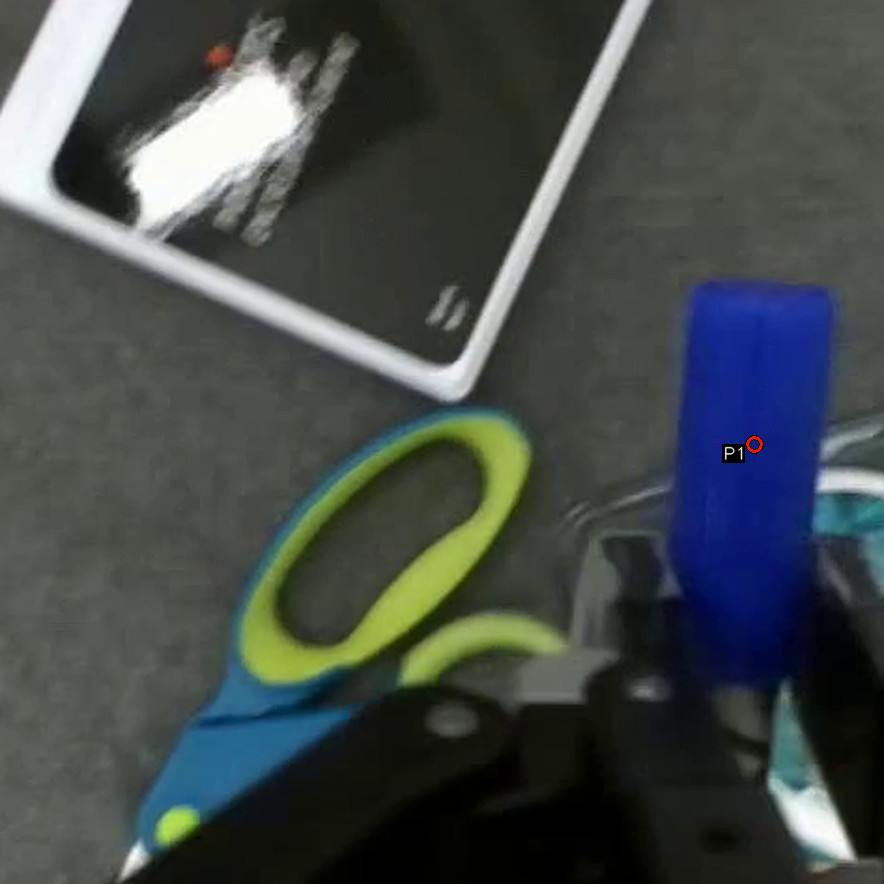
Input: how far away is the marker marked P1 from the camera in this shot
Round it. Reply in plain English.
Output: It's 6 inches away.
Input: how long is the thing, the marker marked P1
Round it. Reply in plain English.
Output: 2 inches, roughly.
